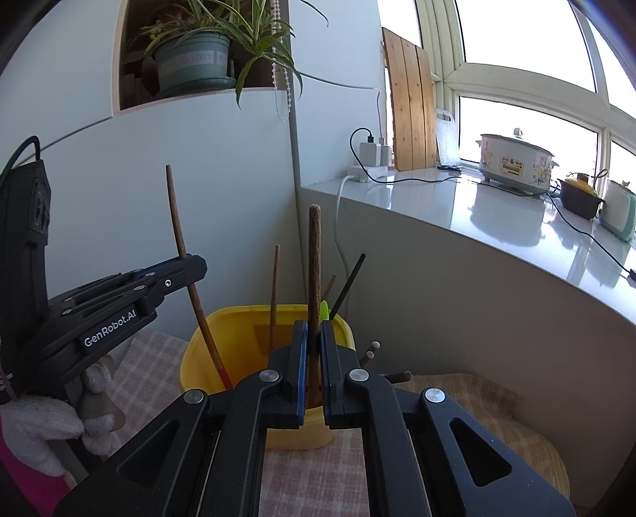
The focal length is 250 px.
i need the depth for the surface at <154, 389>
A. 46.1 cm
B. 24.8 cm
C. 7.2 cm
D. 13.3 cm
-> B
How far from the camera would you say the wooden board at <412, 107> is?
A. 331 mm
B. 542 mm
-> B
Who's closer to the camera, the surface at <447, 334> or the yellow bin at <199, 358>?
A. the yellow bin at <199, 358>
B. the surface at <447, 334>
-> A
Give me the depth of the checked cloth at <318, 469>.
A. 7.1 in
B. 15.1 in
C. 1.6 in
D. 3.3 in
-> A
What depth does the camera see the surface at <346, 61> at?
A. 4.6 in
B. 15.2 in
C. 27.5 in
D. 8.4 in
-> B
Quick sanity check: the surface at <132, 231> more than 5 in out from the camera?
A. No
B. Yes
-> B
